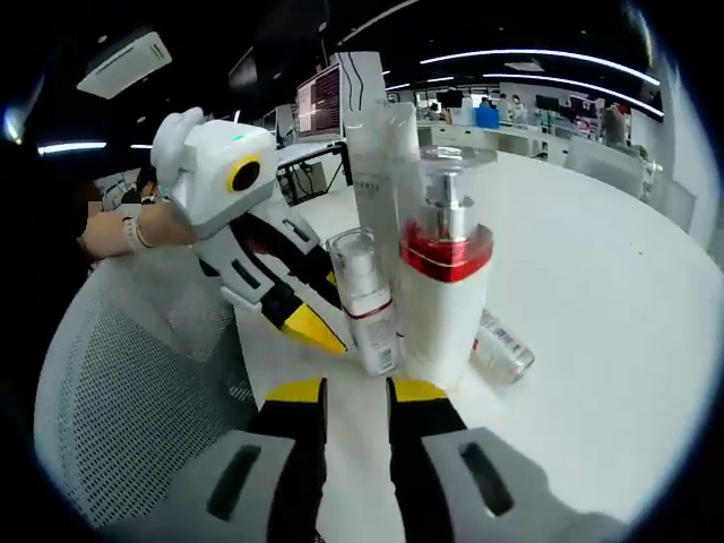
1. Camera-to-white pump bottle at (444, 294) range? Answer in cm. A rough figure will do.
10
